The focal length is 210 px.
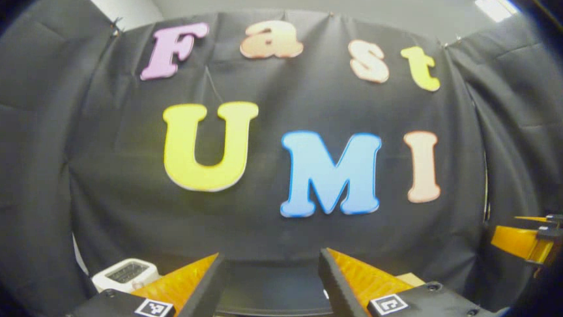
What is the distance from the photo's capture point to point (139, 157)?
0.548 meters

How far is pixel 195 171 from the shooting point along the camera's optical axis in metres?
0.555

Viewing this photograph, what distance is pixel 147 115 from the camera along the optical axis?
1.818 ft

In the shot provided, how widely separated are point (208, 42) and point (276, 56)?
24.8cm

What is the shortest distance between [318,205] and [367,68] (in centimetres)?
51.9

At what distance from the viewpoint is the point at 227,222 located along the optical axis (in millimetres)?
553

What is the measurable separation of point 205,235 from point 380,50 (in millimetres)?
912

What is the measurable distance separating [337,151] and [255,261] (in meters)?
0.434

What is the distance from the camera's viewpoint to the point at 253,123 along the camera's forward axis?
56.8 cm

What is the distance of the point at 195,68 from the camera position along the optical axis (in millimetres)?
567

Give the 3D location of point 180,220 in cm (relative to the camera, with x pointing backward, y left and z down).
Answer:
(-54.9, 30.0, 21.1)

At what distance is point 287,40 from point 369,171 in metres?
0.532

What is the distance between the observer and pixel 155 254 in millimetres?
547

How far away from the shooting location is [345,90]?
22.79 inches

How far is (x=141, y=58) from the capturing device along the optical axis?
1.848 feet

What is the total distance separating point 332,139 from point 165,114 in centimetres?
50.4

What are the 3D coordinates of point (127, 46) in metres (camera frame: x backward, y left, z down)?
(-0.563, 0.626, -0.536)

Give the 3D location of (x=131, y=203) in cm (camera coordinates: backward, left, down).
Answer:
(-54.4, 49.1, 17.0)
